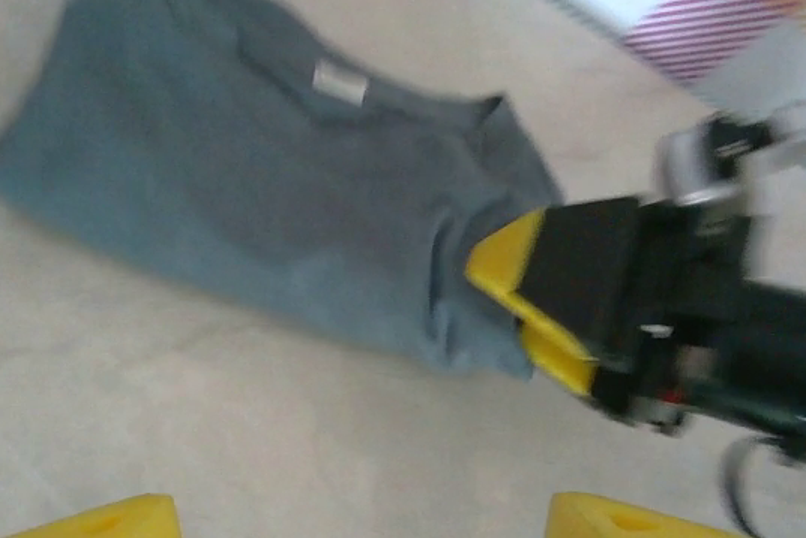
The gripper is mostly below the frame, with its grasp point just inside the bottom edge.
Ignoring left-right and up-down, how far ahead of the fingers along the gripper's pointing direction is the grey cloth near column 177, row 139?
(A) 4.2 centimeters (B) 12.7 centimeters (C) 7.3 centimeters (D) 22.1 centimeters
D

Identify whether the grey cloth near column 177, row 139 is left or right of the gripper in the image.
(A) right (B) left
B

